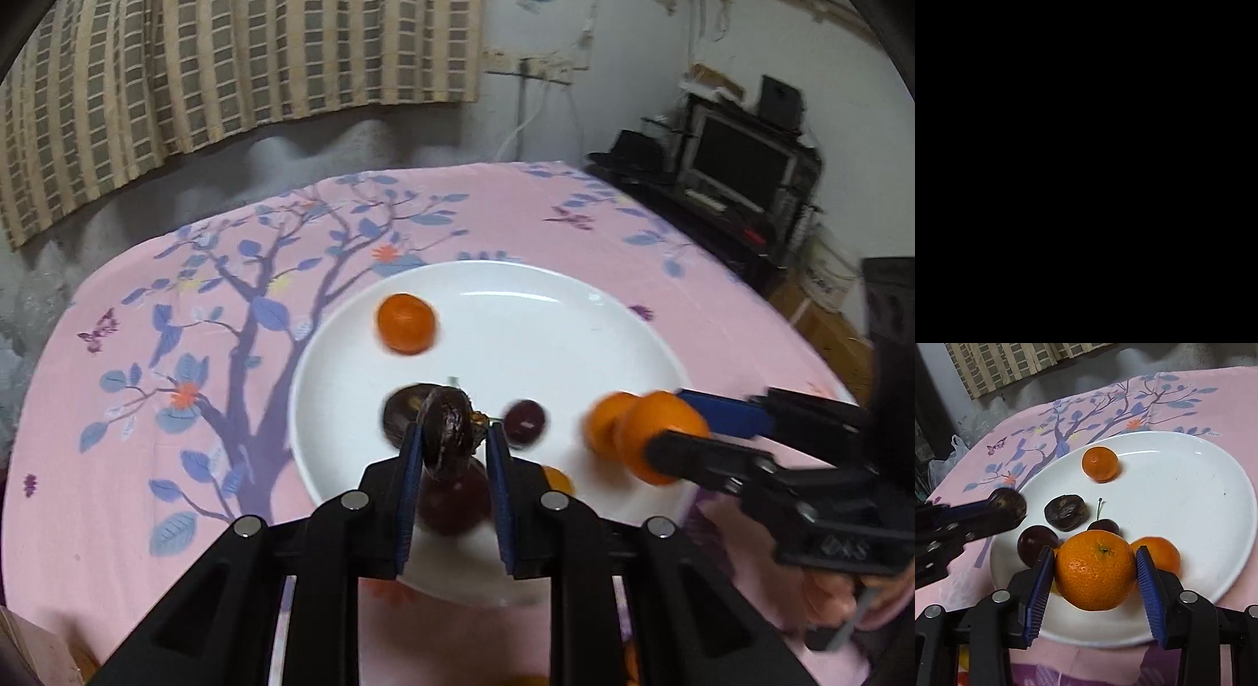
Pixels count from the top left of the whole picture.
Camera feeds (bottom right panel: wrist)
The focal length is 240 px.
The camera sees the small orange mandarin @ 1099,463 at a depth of 0.275 m.
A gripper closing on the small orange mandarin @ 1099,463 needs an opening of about 0.048 m.
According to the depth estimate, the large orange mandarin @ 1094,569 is 0.108 m from the camera.
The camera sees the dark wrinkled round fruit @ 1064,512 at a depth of 0.234 m.
